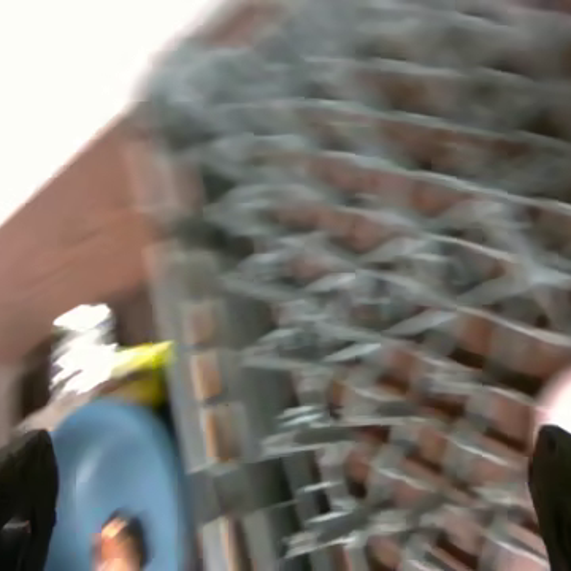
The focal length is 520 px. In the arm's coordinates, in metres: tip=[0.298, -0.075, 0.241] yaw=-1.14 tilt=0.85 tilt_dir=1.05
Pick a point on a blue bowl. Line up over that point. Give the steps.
Blue bowl: pixel (119, 468)
Where the gripper would land: (536, 428)
Gap right in the image ≈ -0.367 m
Gap up in the image ≈ -0.048 m
Image right, in the arm's axes = (cos(yaw), sin(yaw)) = (cos(-1.14), sin(-1.14)) = (0.418, -0.909)
Image up, in the arm's axes = (-sin(yaw), cos(yaw)) = (0.909, 0.418)
Move = gap right × image right + gap up × image up = -0.367 × (0.418, -0.909) + (-0.048) × (0.909, 0.418) = (-0.197, 0.314) m
Goal = tip + move = (0.298, -0.075) + (-0.197, 0.314) = (0.101, 0.239) m
Distance to move = √((-0.197)² + 0.314²) = 0.371 m
Lined up already (within 0.02 m)? 0.371 ≥ 0.02, so no
